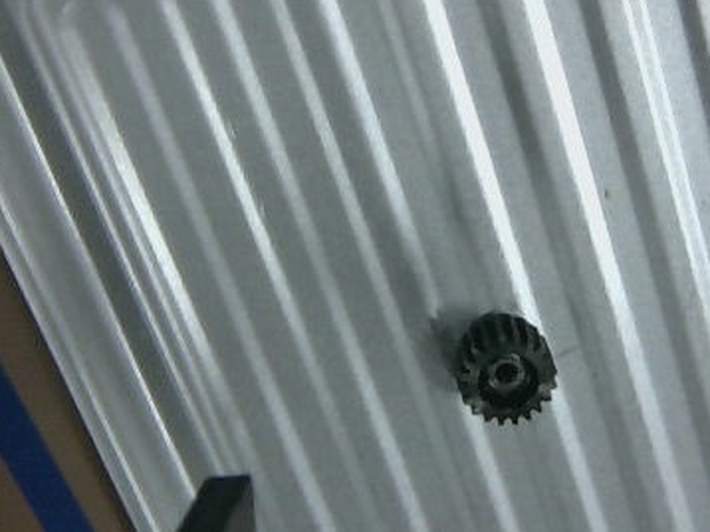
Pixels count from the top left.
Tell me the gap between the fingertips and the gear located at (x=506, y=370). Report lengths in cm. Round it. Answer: 4
